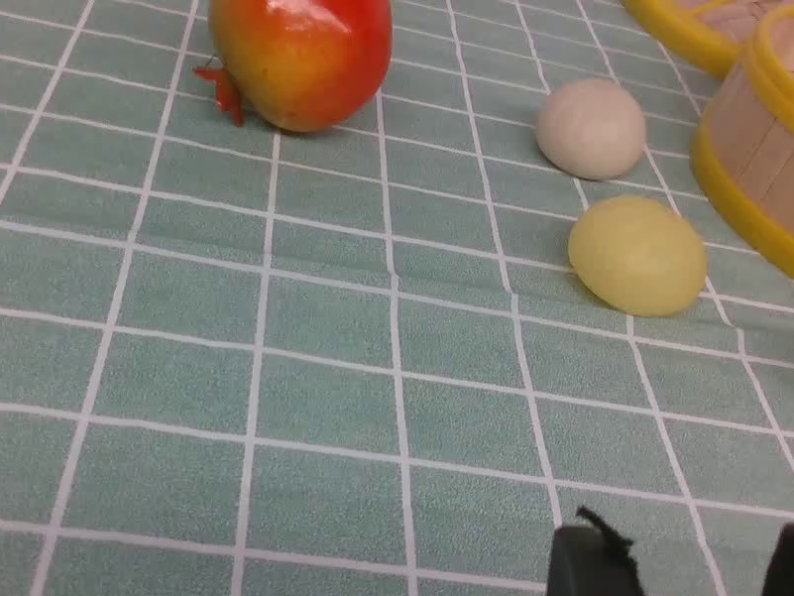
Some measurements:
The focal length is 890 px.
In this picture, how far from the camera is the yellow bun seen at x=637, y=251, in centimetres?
roughly 35.3 centimetres
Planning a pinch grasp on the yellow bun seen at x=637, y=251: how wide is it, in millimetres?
roughly 57 millimetres
